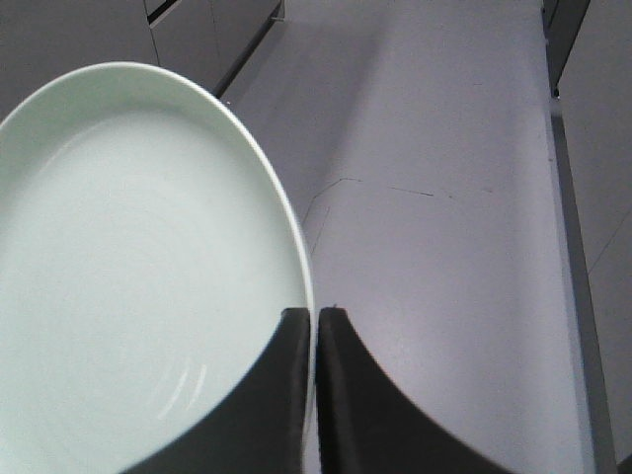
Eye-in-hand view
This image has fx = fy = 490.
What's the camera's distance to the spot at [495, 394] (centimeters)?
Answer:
108.6 cm
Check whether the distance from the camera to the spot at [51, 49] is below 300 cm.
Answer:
yes
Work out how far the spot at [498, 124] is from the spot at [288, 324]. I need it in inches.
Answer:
74.9 in
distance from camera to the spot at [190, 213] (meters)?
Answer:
0.171 m
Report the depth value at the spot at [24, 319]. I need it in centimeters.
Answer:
19.4 cm
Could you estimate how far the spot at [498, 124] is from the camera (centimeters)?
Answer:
183.1 cm
